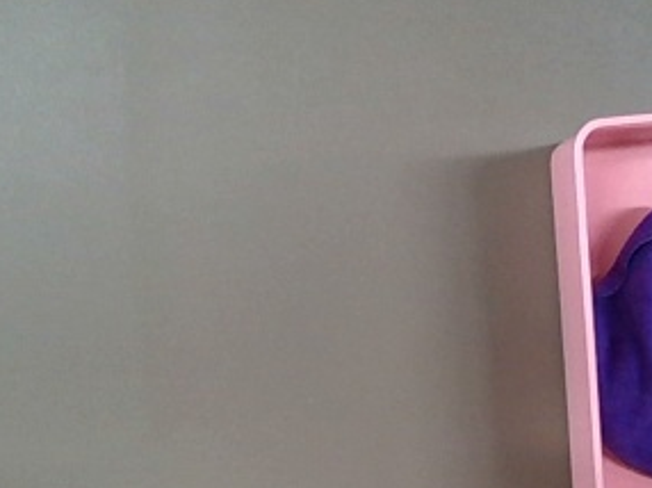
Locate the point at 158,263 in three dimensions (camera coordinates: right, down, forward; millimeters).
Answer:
(-103, 13, 559)

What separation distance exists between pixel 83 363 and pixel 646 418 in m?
0.35

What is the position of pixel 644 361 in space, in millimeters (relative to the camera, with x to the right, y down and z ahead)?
(191, 70, 516)

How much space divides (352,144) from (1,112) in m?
0.21

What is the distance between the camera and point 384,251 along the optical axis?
21.81 inches

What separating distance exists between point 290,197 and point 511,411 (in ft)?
0.65

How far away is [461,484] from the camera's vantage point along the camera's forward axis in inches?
22.20

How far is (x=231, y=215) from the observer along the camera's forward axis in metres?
0.56

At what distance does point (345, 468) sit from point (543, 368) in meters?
0.14

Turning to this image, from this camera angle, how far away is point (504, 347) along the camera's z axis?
55.6 centimetres

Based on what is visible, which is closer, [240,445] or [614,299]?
[614,299]

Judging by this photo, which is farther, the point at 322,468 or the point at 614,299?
the point at 322,468

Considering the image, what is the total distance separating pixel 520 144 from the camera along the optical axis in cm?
54.6

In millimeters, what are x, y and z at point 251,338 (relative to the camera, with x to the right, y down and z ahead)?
(-46, 61, 560)

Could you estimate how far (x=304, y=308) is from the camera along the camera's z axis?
0.56 metres

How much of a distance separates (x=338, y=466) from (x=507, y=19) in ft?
0.98

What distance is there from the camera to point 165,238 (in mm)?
557

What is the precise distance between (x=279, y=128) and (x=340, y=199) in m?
0.06

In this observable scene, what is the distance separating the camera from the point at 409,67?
545 mm

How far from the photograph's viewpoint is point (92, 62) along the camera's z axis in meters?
0.55
